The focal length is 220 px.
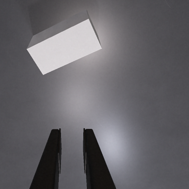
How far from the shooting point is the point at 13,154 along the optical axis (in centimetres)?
40.2

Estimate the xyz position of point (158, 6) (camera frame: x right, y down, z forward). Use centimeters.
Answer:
(7.8, -10.9, 27.8)

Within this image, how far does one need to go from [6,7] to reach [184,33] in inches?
9.13

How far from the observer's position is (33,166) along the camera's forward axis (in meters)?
0.424

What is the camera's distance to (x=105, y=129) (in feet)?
1.263

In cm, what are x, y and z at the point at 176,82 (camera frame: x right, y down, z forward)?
(12.2, -1.8, 34.3)

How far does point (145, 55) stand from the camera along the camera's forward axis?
1.029 ft

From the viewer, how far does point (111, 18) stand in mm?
281

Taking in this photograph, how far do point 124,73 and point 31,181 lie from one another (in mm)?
298

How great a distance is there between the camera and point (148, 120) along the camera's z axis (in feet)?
1.247

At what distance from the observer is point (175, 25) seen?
0.965 feet

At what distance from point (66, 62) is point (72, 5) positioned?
0.237 ft

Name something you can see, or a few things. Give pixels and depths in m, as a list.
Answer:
- block [64,42]: 0.244 m

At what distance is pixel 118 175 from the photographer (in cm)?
45.6
